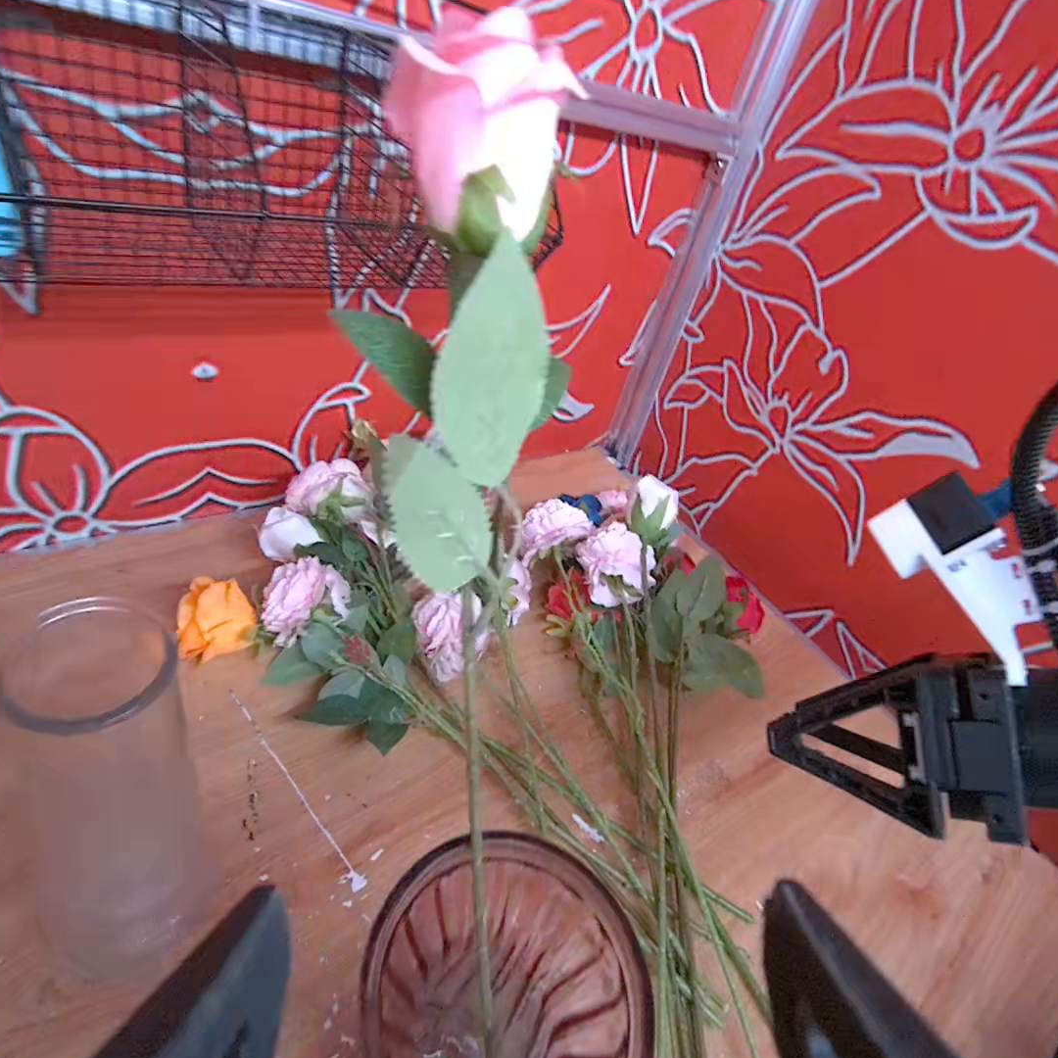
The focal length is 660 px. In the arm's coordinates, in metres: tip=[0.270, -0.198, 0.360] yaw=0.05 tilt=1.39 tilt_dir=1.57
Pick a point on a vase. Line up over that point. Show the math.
Vase: pixel (575, 1025)
Where the gripper would land: below the image
Error right in the image: about 0.062 m
Error up in the image: about 0.044 m
Image right, in the arm's axes = (cos(yaw), sin(yaw)) = (cos(0.05), sin(0.05)) = (0.999, 0.050)
Image up, in the arm's axes = (-sin(yaw), cos(yaw)) = (-0.050, 0.999)
Move = error right * image right + error up * image up = 0.062 * (0.999, 0.050) + 0.044 * (-0.050, 0.999) = (0.060, 0.047) m
New position = tip + move = (0.270, -0.198) + (0.060, 0.047) = (0.330, -0.151) m
Length of the move = sqrt(0.060^2 + 0.047^2) = 0.076 m
Lined up already (within 0.02 m)? 0.076 >= 0.02, so no
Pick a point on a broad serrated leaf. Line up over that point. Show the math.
Broad serrated leaf: pixel (497, 352)
Where the gripper would land: below the image
Error right in the image: about -0.010 m
Error up in the image: about 0.143 m
Image right, in the arm's axes = (cos(yaw), sin(yaw)) = (cos(0.05), sin(0.05)) = (0.999, 0.050)
Image up, in the arm's axes = (-sin(yaw), cos(yaw)) = (-0.050, 0.999)
Move = error right * image right + error up * image up = -0.010 * (0.999, 0.050) + 0.143 * (-0.050, 0.999) = (-0.017, 0.142) m
New position = tip + move = (0.270, -0.198) + (-0.017, 0.142) = (0.253, -0.056) m
Length of the move = sqrt((-0.017)^2 + 0.142^2) = 0.143 m
Lined up already (within 0.02 m)? 0.143 >= 0.02, so no
